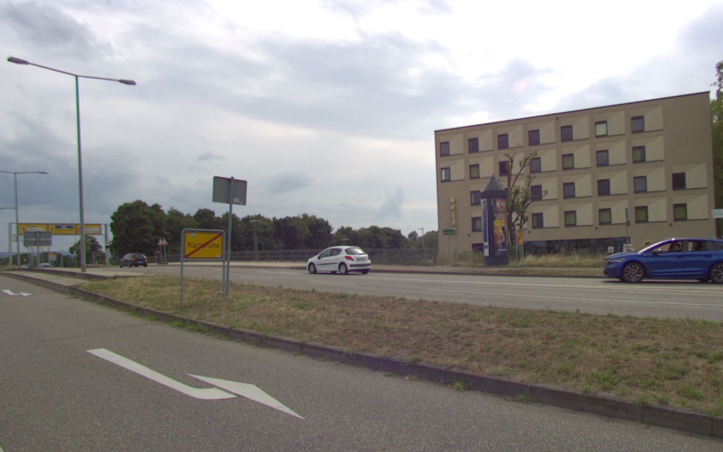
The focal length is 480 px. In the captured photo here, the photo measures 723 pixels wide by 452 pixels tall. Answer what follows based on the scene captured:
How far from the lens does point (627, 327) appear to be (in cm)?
608

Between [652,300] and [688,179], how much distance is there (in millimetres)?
39314

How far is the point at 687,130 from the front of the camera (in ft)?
138

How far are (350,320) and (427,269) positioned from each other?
67.1ft

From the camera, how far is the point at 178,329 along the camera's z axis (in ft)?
30.8

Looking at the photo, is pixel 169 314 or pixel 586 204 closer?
pixel 169 314

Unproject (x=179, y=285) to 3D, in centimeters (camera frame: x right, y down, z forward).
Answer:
(-583, 189, 1583)

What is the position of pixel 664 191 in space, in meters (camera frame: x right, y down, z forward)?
(27.78, -3.03, 42.75)

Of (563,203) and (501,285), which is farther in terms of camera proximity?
(563,203)

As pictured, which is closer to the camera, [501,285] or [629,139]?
[501,285]

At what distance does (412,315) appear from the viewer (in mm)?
8121

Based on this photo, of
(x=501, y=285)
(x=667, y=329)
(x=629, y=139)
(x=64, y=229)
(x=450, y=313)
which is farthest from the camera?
(x=64, y=229)

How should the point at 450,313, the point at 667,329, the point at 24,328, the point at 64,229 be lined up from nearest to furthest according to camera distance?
1. the point at 667,329
2. the point at 450,313
3. the point at 24,328
4. the point at 64,229

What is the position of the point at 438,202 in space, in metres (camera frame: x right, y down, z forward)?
(8.51, -2.47, 52.45)

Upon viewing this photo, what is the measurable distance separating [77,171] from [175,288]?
14376 mm

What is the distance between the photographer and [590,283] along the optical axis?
17.0m

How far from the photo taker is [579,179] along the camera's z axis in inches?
1815

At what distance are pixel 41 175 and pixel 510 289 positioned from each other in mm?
57295

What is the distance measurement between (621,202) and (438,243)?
18.5 metres

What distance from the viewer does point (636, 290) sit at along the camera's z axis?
44.7ft

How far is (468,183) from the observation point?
5108 cm

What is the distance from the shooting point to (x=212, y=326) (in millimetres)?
8924

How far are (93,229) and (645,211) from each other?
78.0m
